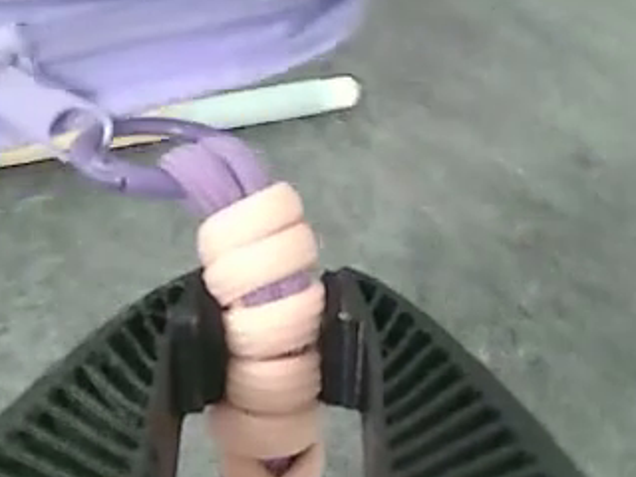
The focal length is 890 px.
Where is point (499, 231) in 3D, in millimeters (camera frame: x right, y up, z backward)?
(64, 2, -316)

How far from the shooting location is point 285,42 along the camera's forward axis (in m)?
0.126

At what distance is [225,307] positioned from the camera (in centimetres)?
12.5

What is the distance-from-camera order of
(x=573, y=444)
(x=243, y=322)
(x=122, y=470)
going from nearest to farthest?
(x=122, y=470) < (x=243, y=322) < (x=573, y=444)

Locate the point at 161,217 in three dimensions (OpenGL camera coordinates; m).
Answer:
(-0.052, 0.007, -0.302)

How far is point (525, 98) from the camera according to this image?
32.6 centimetres

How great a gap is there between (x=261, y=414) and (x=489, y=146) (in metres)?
0.212

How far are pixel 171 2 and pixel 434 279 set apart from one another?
0.203 meters

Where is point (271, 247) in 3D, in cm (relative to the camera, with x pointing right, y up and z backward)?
(-0.6, -0.1, -11.7)

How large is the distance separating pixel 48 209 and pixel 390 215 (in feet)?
0.377

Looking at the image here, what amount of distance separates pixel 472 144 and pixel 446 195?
2.2cm

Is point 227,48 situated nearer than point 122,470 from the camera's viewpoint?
No

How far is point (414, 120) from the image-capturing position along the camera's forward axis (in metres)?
0.320

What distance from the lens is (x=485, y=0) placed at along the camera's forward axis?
0.331 m

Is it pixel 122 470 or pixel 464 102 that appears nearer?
pixel 122 470

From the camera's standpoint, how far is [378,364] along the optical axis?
112 mm

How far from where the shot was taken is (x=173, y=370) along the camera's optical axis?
114 millimetres

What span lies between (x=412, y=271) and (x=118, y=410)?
0.700 ft

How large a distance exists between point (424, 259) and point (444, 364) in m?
0.200

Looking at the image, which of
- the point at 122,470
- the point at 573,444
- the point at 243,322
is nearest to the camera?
the point at 122,470

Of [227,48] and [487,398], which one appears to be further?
[227,48]

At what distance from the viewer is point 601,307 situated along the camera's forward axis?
12.41 inches

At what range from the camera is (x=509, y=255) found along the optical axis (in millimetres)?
315
